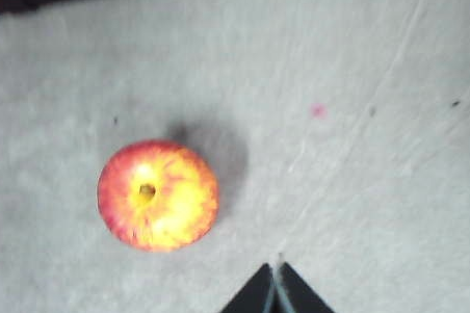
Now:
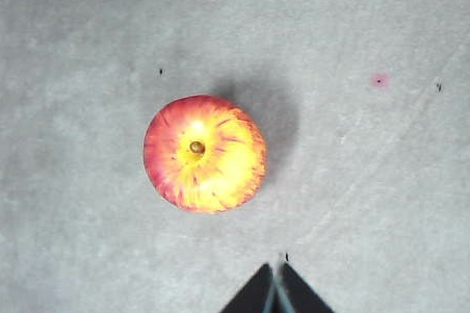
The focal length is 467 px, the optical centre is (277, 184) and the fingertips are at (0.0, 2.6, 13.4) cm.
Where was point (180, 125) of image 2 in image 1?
[129, 170]
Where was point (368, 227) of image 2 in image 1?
[322, 249]
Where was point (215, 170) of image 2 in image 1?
[166, 210]
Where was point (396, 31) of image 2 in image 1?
[328, 65]
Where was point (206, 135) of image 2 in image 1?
[154, 177]
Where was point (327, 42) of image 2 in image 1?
[266, 80]
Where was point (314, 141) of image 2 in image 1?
[264, 173]
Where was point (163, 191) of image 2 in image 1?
[118, 235]
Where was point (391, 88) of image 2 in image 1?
[329, 117]
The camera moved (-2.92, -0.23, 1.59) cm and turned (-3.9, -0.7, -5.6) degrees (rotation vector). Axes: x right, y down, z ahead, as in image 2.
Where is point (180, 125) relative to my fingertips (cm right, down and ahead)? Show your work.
Same point in image 1: (129, 170)
Lens distortion: small
Without the rotation = (129, 170) rotated by (3.9, 0.7, 5.6) degrees = (138, 124)
Disparity in x = 138 - 180 = -42 px
Pixels from centre = 138 - 277 = -139 px
Depth = (focal length * move right - pixels from centre * move ahead) / disparity = (467 * (-2.92) - (-139) * 1.59) / (-42) = (-1363.64 - (-221.01)) / (-42) = -1142.63 / (-42) = 27.2 cm
Right of the camera = (x - centre x) * depth / focal length = (180 - 277) * 27.2 / 467 = -5.6 cm
Down from the camera = (y - centre y) * depth / focal length = (125 - 184) * 27.2 / 467 = -3.4 cm
From the fingertips = (right, down, depth) - fingertips = (-5.6, -3.4, 27.2) - (0.0, 2.6, 13.4) = (-5.6, -6.0, 13.8) cm
Between the fingers? no
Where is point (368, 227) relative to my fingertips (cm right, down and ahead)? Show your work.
Same point in image 1: (322, 249)
Lens distortion: small
Without the rotation = (322, 249) rotated by (3.9, 0.7, 5.6) degrees = (322, 221)
Disparity in x = 322 - 368 = -46 px
Pixels from centre = 322 - 277 = 45 px
Depth = (focal length * move right - pixels from centre * move ahead) / disparity = (467 * (-2.92) - 45 * 1.59) / (-46) = (-1363.64 - 71.55) / (-46) = -1435.19 / (-46) = 31.2 cm
Right of the camera = (x - centre x) * depth / focal length = (368 - 277) * 31.2 / 467 = 6.1 cm
Down from the camera = (y - centre y) * depth / focal length = (227 - 184) * 31.2 / 467 = 2.9 cm
From the fingertips = (right, down, depth) - fingertips = (6.1, 2.9, 31.2) - (0.0, 2.6, 13.4) = (6.1, 0.3, 17.8) cm
Between the fingers? no
